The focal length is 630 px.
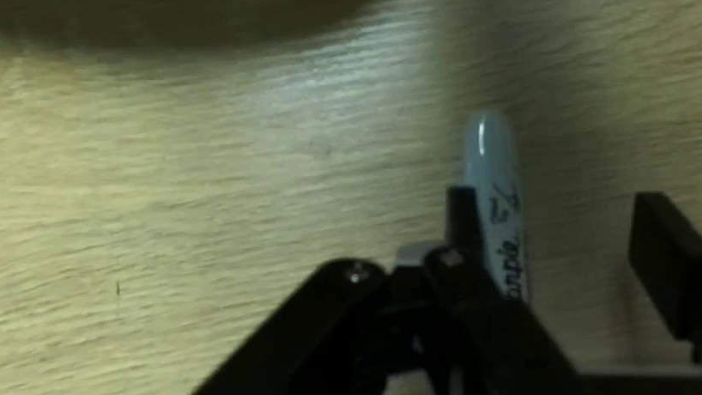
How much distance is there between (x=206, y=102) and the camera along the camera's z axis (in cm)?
21.1

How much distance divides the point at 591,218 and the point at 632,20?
0.218 ft

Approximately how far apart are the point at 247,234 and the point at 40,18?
9.9 cm

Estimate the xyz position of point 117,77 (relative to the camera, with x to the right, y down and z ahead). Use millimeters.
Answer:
(-75, -39, 215)

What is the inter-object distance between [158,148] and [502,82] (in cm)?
11.3

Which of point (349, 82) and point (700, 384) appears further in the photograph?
point (349, 82)

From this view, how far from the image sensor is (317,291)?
0.115 m

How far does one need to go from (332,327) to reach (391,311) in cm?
1.6

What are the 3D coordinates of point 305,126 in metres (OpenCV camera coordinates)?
(-0.014, -0.023, 0.206)

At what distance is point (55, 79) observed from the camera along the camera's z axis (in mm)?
217

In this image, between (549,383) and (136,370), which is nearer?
(549,383)

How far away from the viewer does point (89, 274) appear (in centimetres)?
21.3

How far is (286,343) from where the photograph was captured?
4.01 inches

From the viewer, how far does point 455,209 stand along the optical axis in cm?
15.1

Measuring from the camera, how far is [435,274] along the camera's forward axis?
121mm

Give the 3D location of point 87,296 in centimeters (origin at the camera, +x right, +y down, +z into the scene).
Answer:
(-8.2, 3.1, 21.3)

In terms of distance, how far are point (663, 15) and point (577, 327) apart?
10.5 centimetres

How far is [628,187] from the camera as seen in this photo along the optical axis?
19.2 centimetres

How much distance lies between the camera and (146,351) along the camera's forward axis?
0.688ft

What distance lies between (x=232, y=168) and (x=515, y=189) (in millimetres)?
90
